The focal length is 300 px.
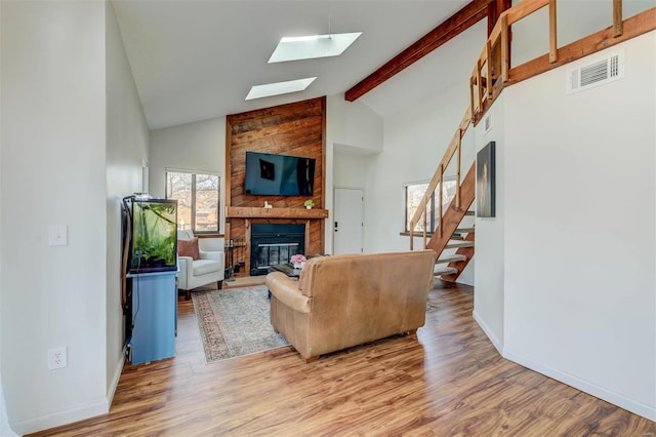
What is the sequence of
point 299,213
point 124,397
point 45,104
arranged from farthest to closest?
point 299,213, point 124,397, point 45,104

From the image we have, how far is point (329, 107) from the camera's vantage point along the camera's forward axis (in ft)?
21.6

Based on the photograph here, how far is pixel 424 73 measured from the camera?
17.8 feet

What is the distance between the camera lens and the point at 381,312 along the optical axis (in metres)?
2.74

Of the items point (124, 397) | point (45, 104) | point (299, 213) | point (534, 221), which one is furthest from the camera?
point (299, 213)

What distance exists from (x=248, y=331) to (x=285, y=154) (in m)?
4.02

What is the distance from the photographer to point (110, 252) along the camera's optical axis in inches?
75.8

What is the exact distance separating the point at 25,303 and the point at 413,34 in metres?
5.05

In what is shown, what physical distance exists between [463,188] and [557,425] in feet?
9.80

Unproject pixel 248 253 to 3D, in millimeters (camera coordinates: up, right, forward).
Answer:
(-684, -1537, 5816)

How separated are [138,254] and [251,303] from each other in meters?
1.99

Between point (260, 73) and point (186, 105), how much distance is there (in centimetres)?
122

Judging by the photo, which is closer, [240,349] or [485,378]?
[485,378]

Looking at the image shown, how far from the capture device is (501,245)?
2650 mm

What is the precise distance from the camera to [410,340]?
2.97 m

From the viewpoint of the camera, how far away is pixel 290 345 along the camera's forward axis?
9.19 feet

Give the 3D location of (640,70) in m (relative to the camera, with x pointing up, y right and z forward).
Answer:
(0.92, 1.93, 1.86)

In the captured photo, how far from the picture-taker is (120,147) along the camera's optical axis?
232 cm

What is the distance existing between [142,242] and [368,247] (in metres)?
5.95

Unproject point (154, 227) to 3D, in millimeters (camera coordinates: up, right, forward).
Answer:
(-69, -1370, 2369)

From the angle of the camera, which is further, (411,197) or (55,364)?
(411,197)

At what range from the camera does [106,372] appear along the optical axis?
1828mm

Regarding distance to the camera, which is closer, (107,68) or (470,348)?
(107,68)
